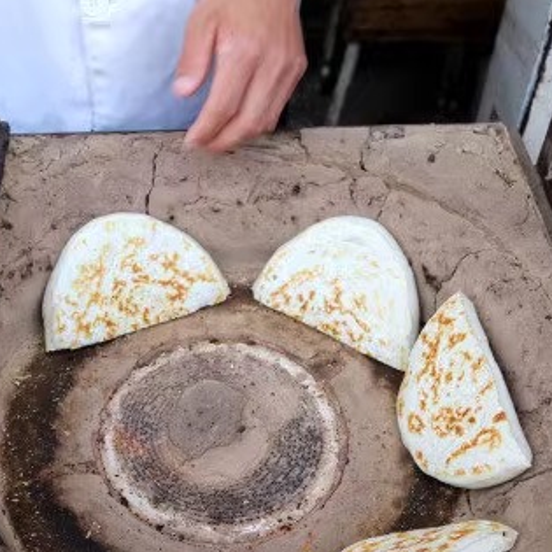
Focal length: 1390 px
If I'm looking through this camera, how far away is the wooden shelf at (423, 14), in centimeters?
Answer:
204 centimeters
